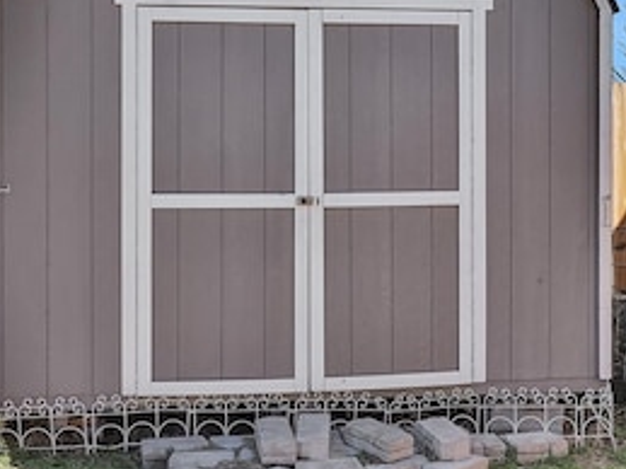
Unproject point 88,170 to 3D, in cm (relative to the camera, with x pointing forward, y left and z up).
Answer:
(371, 104, 30)

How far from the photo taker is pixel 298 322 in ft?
12.7

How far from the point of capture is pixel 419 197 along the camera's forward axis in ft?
12.8

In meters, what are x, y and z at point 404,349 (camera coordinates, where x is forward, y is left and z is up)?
(3.96, -0.44, -0.54)

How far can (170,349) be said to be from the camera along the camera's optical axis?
383cm

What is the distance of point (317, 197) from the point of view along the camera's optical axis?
3.83 metres

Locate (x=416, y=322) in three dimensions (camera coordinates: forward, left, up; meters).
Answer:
(3.95, -0.50, -0.42)

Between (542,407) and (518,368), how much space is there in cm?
22

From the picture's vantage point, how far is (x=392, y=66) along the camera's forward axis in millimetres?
3823

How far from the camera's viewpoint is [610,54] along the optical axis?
390 centimetres

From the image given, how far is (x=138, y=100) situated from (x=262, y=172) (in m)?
0.67

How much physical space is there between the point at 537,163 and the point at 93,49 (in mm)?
2200

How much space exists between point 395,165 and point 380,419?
4.12 feet

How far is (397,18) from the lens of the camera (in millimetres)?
3799

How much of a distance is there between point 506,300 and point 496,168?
65cm

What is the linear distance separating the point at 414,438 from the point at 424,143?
1378mm

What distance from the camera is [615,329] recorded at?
4783mm

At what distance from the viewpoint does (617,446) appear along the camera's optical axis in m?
3.98
